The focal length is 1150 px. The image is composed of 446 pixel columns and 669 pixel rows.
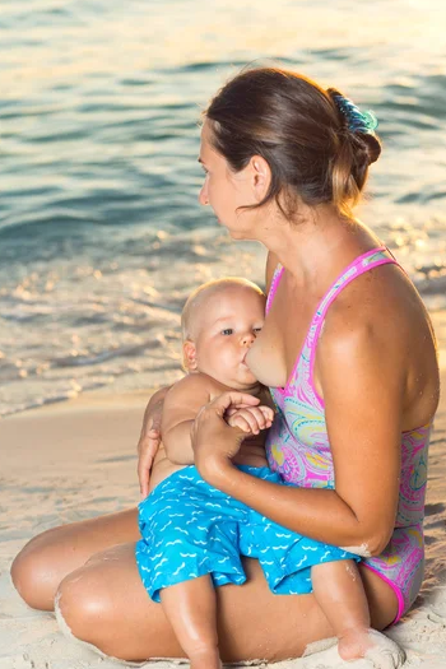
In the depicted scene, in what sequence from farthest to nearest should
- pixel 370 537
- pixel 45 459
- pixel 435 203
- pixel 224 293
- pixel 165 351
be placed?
1. pixel 435 203
2. pixel 165 351
3. pixel 45 459
4. pixel 224 293
5. pixel 370 537

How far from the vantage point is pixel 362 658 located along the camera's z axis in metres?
2.76

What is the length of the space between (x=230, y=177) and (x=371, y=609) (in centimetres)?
115

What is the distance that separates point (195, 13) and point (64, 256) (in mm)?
7156

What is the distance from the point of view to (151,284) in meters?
7.09

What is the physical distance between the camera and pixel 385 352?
2.60m

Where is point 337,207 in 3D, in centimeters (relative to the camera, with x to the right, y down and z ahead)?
(28, -31, 280)

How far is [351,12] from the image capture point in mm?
14809

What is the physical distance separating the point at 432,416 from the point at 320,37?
10907 millimetres

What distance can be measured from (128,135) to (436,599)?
7.54 meters

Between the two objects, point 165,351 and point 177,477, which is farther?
point 165,351

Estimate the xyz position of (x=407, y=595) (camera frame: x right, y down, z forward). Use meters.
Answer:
(0.48, 0.68, 2.99)

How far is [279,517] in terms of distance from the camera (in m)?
2.70

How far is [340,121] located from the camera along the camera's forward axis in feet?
9.10

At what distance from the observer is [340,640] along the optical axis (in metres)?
2.79

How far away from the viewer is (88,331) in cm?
634

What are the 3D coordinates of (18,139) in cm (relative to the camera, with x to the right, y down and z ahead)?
(-178, -170, 1003)

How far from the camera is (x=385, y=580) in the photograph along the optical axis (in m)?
2.95

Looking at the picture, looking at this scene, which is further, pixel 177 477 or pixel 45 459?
pixel 45 459

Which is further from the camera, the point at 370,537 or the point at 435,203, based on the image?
the point at 435,203

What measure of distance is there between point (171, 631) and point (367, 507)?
62 centimetres

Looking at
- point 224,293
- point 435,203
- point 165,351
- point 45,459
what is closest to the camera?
point 224,293

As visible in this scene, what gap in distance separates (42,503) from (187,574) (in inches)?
58.9
